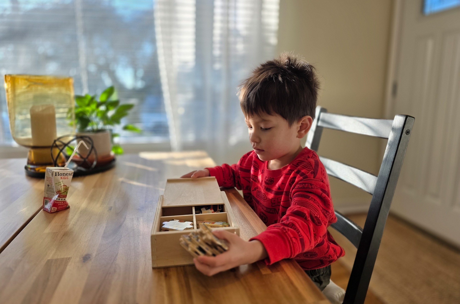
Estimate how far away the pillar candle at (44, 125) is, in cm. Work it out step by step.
Edge pixels: (42, 104), (45, 146)
True size ≈ 15.9 cm
Apparent size = √((45 - 42)² + (146 - 104)²) = 42 px
Focal length ≈ 320 px
Distance = focal length × true size / apparent size = 320 × 15.9 / 42 = 121.1 cm
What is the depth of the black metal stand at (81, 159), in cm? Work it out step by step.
Edge pixels: (27, 159), (114, 155)
True size ≈ 34.5 cm
Apparent size = √((114 - 27)² + (159 - 155)²) = 87 px
Distance = focal length × true size / apparent size = 320 × 34.5 / 87 = 126.9 cm
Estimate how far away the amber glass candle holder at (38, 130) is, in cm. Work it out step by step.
Edge pixels: (39, 75), (39, 176)
True size ≈ 39.2 cm
Apparent size = 176 - 75 = 101 px
Distance = focal length × true size / apparent size = 320 × 39.2 / 101 = 124.2 cm
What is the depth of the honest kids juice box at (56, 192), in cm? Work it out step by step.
Edge pixels: (59, 167), (55, 211)
True size ≈ 11.9 cm
Apparent size = √((59 - 55)² + (211 - 167)²) = 44 px
Distance = focal length × true size / apparent size = 320 × 11.9 / 44 = 86.5 cm
